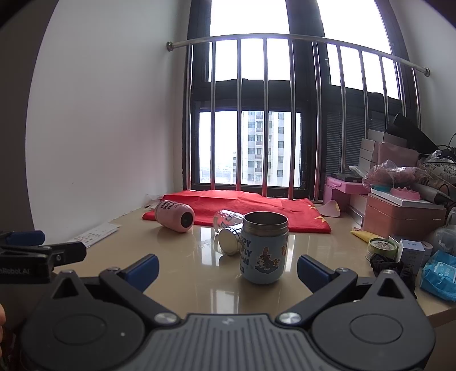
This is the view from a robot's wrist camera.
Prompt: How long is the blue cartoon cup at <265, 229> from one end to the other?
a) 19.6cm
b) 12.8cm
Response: b) 12.8cm

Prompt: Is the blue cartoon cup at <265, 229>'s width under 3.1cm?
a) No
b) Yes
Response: a) No

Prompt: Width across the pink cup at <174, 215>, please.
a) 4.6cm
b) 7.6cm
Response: b) 7.6cm

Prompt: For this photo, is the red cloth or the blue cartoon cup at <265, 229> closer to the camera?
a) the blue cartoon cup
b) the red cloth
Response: a) the blue cartoon cup

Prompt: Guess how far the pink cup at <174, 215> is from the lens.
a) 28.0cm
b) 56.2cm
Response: b) 56.2cm

